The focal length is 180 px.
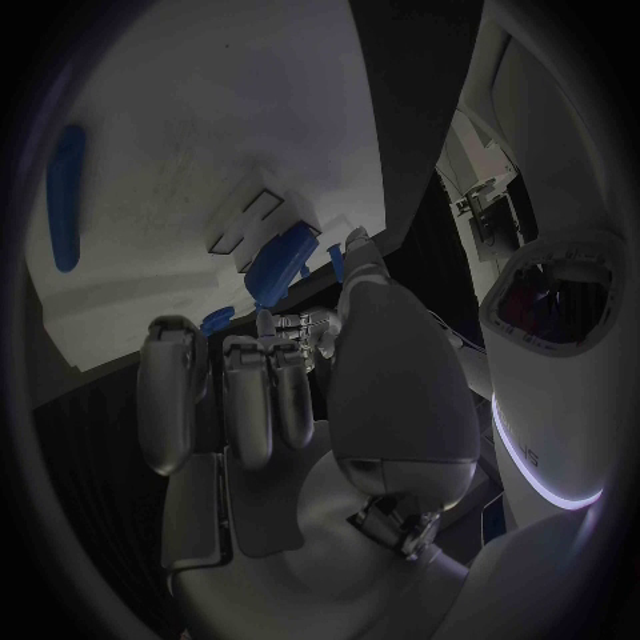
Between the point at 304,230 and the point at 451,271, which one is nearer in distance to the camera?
the point at 304,230

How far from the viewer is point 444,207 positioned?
0.951 m

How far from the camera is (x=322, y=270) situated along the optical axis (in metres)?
0.407

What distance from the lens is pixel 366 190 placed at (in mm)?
150

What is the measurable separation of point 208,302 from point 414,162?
278 millimetres

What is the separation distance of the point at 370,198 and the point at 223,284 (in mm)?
186

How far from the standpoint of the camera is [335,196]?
5.56 inches

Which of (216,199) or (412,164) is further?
(412,164)

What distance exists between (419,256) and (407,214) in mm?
971

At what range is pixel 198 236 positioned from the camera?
104 mm

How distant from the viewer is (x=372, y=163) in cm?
11.6

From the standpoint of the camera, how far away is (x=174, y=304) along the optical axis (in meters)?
0.141

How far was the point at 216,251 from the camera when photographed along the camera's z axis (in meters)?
0.110

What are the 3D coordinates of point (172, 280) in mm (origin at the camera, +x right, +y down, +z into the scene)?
(-122, -26, 124)

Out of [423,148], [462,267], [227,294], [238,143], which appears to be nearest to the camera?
[238,143]

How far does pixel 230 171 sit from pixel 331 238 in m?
0.160

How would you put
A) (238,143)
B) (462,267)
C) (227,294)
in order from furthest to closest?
(462,267) → (227,294) → (238,143)

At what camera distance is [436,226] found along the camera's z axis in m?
0.995

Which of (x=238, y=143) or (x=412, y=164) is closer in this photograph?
(x=238, y=143)

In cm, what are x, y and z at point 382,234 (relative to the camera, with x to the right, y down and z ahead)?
(13.4, -13.6, 33.1)

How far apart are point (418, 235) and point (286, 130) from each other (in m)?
1.273

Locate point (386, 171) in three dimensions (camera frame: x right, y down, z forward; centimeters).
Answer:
(6.3, -10.5, 13.2)

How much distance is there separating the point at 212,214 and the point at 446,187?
1533mm
